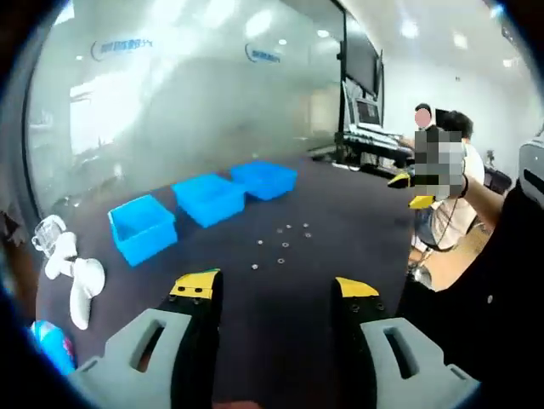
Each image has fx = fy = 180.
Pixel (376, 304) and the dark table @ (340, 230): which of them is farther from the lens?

dark table @ (340, 230)

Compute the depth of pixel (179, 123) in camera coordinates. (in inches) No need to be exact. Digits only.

21

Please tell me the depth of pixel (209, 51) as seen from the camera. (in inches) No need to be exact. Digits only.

19

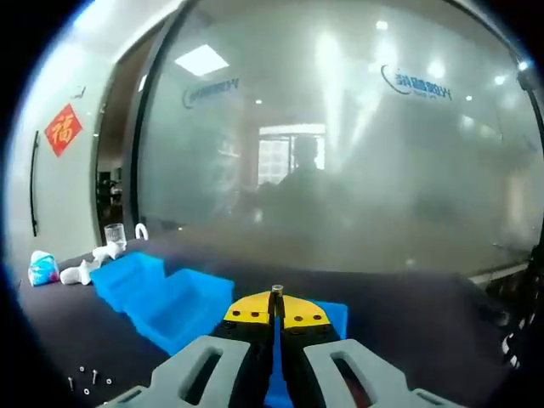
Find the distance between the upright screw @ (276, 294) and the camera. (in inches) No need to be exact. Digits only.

4

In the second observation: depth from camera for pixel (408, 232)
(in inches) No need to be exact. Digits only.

15

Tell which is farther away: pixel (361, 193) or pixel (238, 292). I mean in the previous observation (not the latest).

pixel (361, 193)

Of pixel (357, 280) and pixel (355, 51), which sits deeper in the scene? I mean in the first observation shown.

pixel (355, 51)

